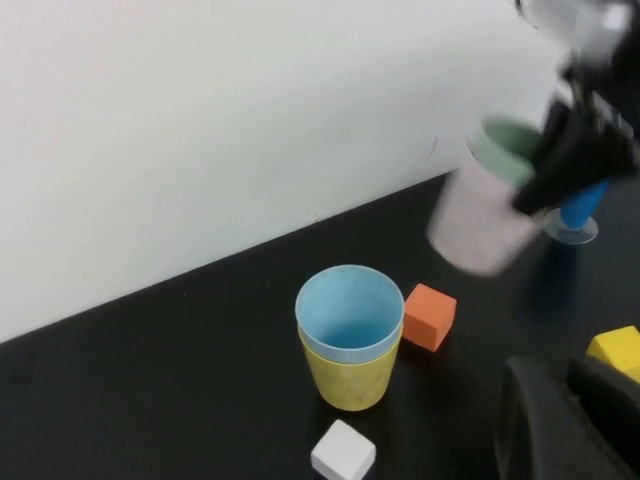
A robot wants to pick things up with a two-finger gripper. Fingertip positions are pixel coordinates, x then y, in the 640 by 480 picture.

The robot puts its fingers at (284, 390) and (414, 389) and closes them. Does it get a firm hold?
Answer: No

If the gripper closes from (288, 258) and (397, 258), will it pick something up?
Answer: No

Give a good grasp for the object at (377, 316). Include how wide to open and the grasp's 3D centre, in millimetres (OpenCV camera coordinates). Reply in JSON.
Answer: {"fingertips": [[289, 326], [412, 323]], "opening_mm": 90, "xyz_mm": [21, 58, 445]}

